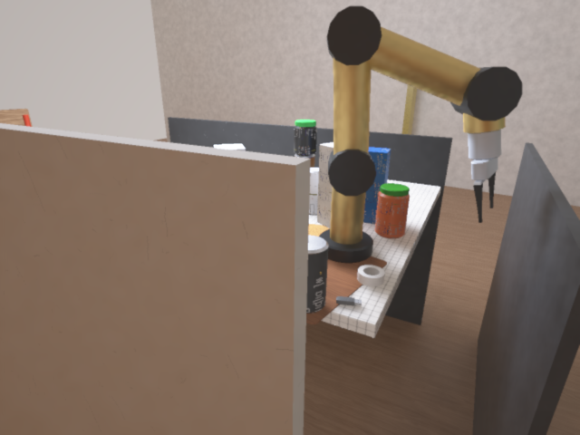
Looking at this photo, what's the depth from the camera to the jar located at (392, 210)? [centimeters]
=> 88.6
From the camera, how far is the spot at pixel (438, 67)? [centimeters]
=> 66.1
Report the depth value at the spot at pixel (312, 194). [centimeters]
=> 104.3
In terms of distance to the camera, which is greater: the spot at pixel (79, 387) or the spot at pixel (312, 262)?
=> spot at pixel (312, 262)
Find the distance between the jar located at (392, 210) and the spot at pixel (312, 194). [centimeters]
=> 25.1
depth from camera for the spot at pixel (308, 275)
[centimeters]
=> 59.0
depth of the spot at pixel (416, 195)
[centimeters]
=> 125.9
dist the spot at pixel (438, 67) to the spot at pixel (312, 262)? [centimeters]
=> 42.8
